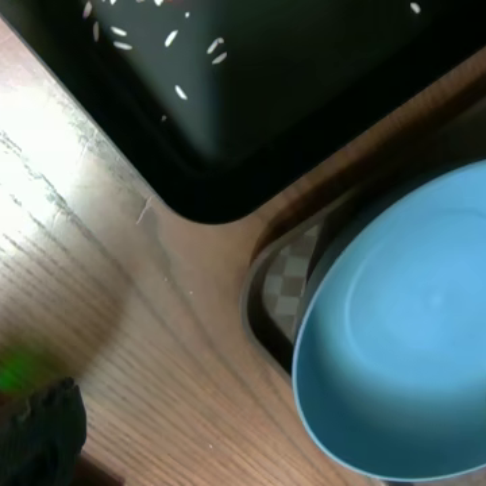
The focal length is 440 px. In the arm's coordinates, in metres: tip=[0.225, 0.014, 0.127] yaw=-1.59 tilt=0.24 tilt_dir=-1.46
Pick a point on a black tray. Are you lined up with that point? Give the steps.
Black tray: at (213, 191)
Going straight down, the gripper lands at: (227, 229)
Error right in the image ≈ -0.002 m
Error up in the image ≈ 0.008 m
Image right, in the arm's axes = (cos(yaw), sin(yaw)) = (cos(-1.59), sin(-1.59)) = (-0.019, -1.000)
Image up, in the arm's axes = (-sin(yaw), cos(yaw)) = (1.000, -0.019)
Move = error right · image right + error up · image up = -0.002 · (-0.019, -1.000) + 0.008 · (1.000, -0.019) = (0.008, 0.002) m
New position = tip + move = (0.225, 0.014) + (0.008, 0.002) = (0.233, 0.016) m
Length of the move = √(0.008² + 0.002²) = 0.008 m
Lined up (within 0.02 m)? 0.008 < 0.02, so yes
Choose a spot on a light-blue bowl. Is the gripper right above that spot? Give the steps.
Light-blue bowl: at (483, 285)
Going straight down, the gripper lands at: (227, 229)
Error right in the image ≈ 0.160 m
Error up in the image ≈ -0.064 m
Image right, in the arm's axes = (cos(yaw), sin(yaw)) = (cos(-1.59), sin(-1.59)) = (-0.019, -1.000)
Image up, in the arm's axes = (-sin(yaw), cos(yaw)) = (1.000, -0.019)
Move = error right · image right + error up · image up = 0.160 · (-0.019, -1.000) + (-0.064) · (1.000, -0.019) = (-0.067, -0.159) m
New position = tip + move = (0.225, 0.014) + (-0.067, -0.159) = (0.158, -0.145) m
Length of the move = √((-0.067)² + (-0.159)²) = 0.173 m
Lined up (within 0.02 m)? 0.173 ≥ 0.02, so no
